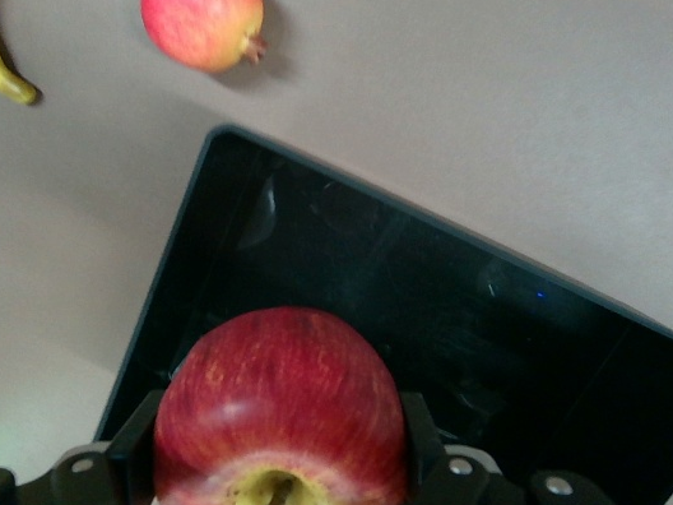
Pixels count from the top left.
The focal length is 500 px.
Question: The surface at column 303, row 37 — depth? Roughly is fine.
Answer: Around 353 mm

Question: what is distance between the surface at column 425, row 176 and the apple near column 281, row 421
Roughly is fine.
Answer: Around 284 mm

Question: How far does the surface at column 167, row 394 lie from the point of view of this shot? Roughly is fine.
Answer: Around 136 mm

